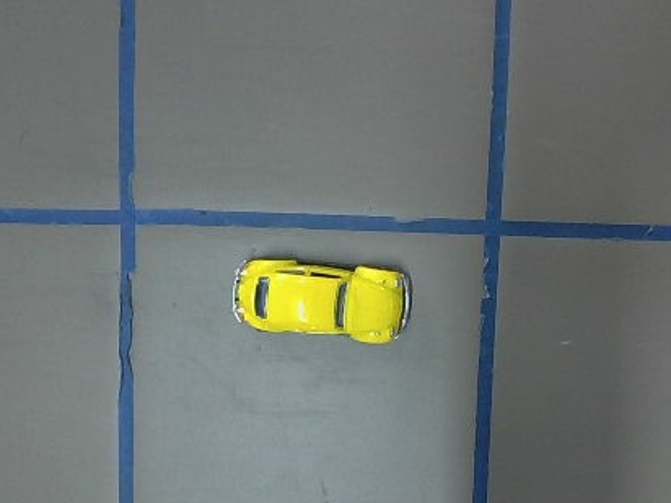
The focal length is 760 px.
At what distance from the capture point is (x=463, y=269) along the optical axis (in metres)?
0.491

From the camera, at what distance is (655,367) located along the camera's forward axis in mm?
480

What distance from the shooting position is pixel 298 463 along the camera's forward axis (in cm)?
51.1

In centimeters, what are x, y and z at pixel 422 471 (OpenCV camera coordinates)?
(5.9, 14.8, 50.1)

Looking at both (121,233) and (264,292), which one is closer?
(264,292)

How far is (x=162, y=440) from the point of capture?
52.0 cm

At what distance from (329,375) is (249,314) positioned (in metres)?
0.071

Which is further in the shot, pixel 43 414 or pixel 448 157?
pixel 43 414

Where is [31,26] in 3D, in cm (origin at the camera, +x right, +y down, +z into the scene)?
(-19.6, -14.6, 51.3)

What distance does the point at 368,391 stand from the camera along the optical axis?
503 millimetres

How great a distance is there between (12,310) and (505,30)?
37.5 cm

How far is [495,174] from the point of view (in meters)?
0.485

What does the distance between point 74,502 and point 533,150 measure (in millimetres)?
391

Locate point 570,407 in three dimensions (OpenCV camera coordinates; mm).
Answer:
(156, 104, 487)

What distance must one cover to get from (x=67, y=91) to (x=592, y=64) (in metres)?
0.340

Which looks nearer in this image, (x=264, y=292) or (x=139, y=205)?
(x=264, y=292)

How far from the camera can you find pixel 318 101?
1.625 ft

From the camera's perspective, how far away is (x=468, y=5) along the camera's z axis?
1.577 feet

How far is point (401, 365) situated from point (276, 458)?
10.7cm

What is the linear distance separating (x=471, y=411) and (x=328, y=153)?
19.5cm

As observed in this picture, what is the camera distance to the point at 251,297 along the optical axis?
0.477 metres
